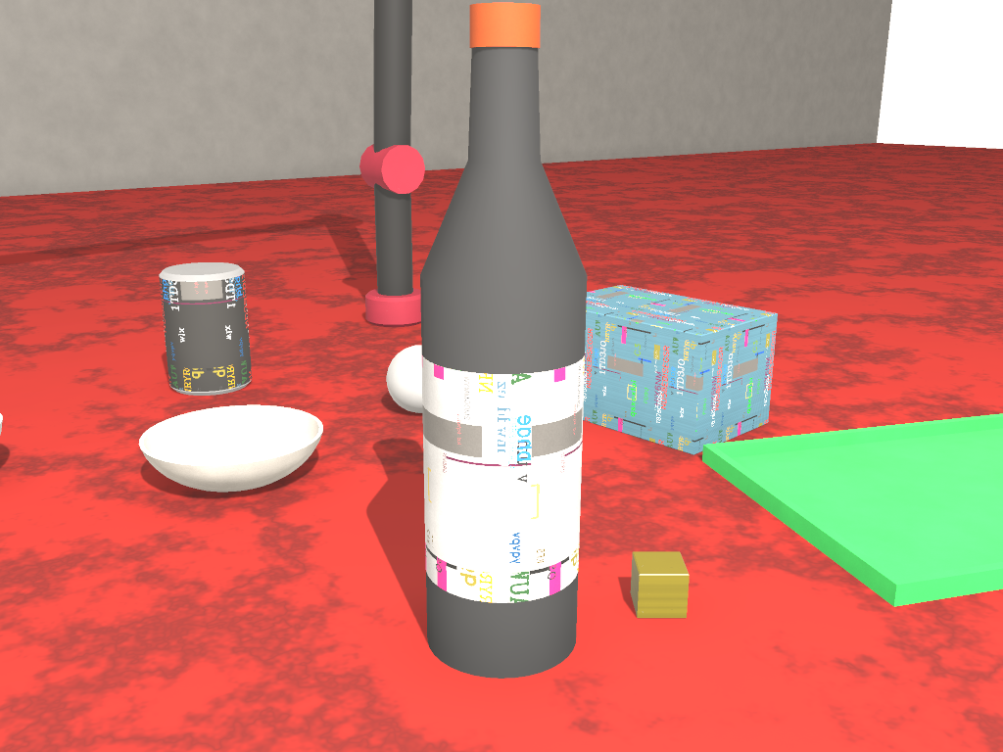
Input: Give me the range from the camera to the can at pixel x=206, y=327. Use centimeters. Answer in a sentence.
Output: The depth is 85.5 cm.
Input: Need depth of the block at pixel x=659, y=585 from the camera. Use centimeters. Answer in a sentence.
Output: I'd estimate 50.5 cm.
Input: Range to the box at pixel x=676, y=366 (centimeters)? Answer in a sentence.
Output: The depth is 73.4 cm.
